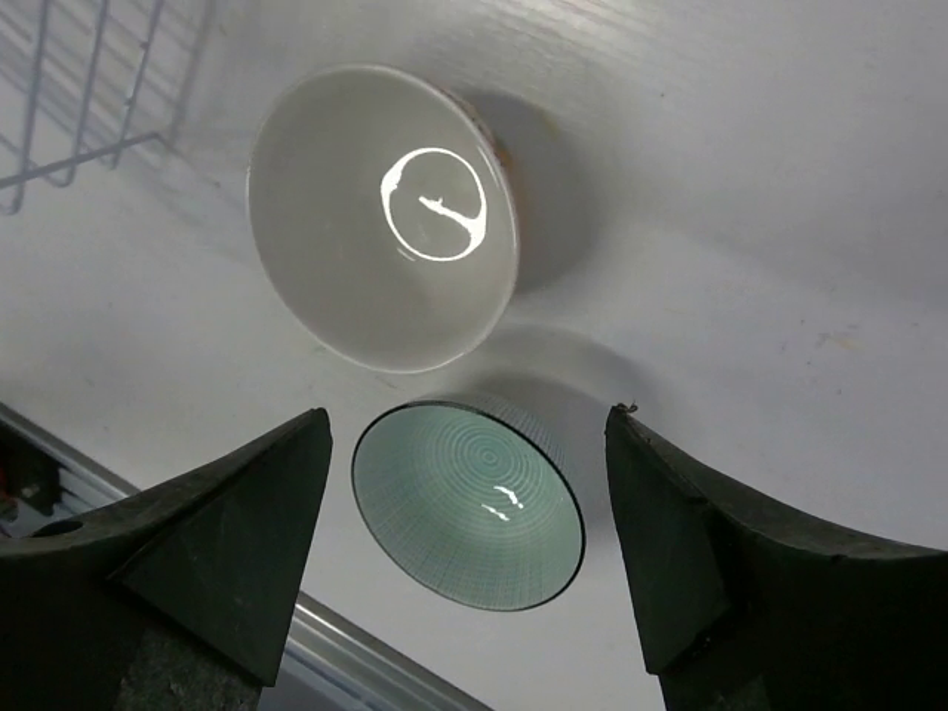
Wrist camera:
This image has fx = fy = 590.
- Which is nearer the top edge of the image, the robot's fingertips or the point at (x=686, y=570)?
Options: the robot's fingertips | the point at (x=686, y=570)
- the robot's fingertips
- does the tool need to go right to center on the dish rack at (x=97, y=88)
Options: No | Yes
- No
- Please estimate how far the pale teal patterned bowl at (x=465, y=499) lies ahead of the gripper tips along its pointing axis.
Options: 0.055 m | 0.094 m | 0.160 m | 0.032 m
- 0.055 m
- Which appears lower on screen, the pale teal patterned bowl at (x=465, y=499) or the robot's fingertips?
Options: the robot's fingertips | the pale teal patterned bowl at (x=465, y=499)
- the pale teal patterned bowl at (x=465, y=499)
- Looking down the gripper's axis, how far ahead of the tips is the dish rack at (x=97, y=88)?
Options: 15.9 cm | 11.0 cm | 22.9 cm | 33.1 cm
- 22.9 cm
